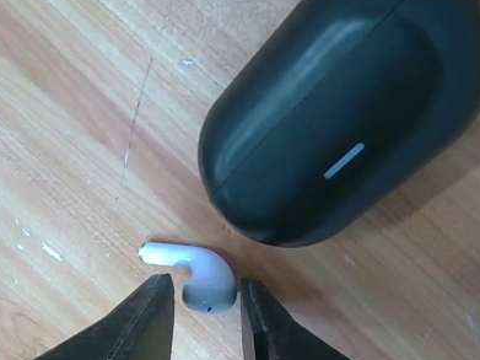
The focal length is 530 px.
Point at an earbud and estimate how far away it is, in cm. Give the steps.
Location: (209, 289)
Edges: (167, 243), (228, 307)
Size in the image = √((228 − 167)² + (307 − 243)²) = 88 px
Physical size ≈ 2.6 cm
Depth = focal length × physical size / size in the image = 530 × 2.6 / 88 = 15.7 cm
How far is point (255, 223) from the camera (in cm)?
11.6
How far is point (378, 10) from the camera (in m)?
0.090
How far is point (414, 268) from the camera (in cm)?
12.9
